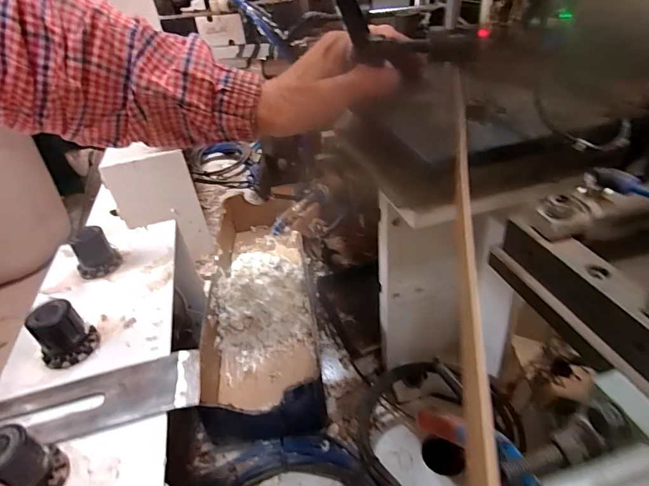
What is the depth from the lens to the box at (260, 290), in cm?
57.4
